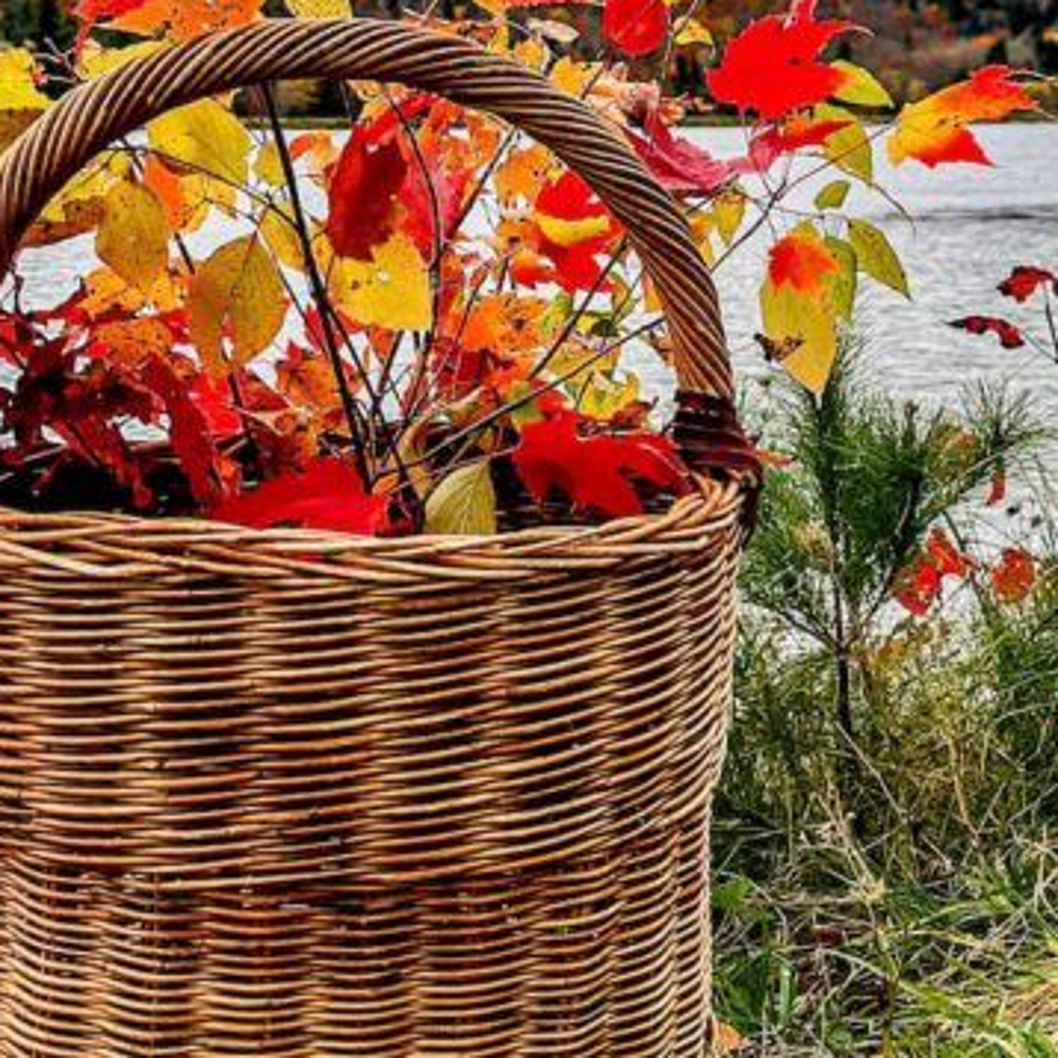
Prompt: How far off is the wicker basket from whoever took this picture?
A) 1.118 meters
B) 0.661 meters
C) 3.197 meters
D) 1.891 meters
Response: A

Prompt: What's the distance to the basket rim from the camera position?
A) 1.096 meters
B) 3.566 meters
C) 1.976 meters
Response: A

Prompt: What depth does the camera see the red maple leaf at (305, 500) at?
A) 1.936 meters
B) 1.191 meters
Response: B

